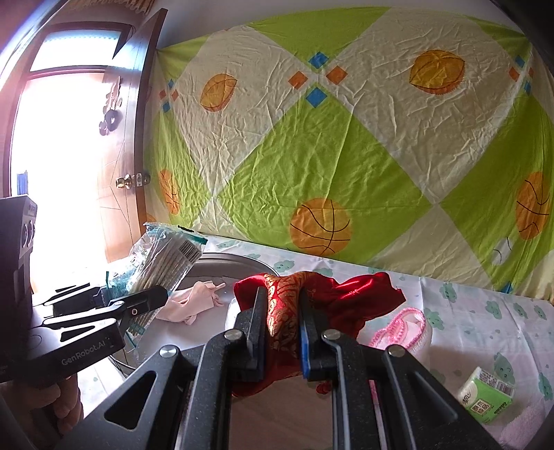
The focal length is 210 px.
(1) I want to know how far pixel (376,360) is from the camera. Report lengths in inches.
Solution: 2.6
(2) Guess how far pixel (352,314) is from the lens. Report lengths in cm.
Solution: 12.0
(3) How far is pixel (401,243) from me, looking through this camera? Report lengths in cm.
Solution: 41.1
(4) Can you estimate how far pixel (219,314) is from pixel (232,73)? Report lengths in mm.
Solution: 592
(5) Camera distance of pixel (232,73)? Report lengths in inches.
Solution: 17.6
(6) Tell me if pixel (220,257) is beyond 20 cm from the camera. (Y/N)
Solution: Y
